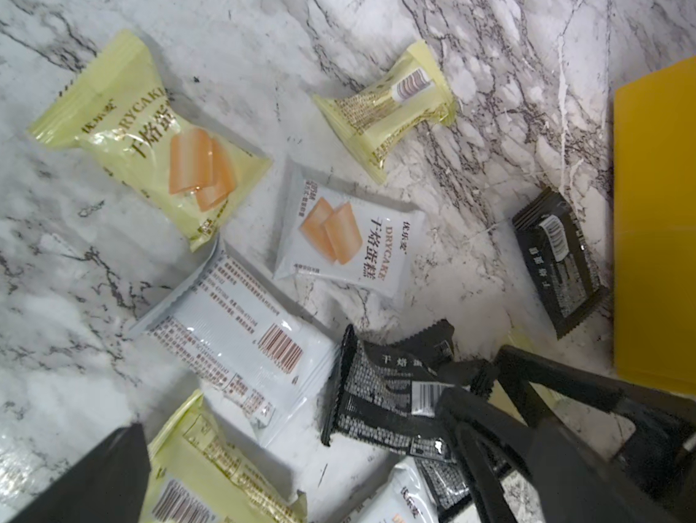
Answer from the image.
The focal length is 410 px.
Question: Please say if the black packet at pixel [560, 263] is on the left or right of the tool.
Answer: Right, that's it.

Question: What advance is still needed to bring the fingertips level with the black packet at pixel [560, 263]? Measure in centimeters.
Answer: 15.3 centimeters in the pointing direction.

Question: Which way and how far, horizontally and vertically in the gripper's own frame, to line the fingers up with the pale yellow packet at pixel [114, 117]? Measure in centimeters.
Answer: Go 8.3 centimeters to the left and 4.8 centimeters up.

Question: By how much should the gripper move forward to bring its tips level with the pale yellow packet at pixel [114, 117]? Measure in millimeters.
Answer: About 91 millimeters, forward only.

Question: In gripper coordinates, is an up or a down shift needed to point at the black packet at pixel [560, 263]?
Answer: For pointing at the black packet at pixel [560, 263], the required vertical shift in the tool frame is down.

